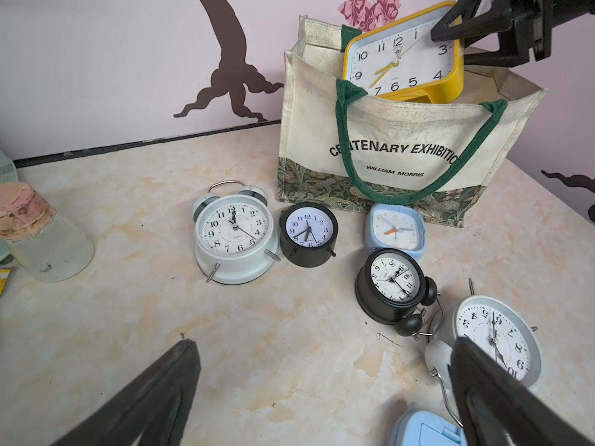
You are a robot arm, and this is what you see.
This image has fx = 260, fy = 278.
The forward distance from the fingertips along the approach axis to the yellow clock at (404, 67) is 295 mm.
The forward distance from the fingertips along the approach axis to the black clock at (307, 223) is 281 mm.
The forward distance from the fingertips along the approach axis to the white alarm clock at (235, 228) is 245 mm.
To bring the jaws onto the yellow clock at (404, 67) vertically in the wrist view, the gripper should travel 85 mm up.
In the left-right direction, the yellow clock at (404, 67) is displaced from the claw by 103 mm right.
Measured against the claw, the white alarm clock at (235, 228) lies left.
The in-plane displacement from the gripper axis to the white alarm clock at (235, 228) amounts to 116 mm left and 99 mm down.
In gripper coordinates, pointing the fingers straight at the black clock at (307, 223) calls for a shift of 18 mm left and 112 mm down.
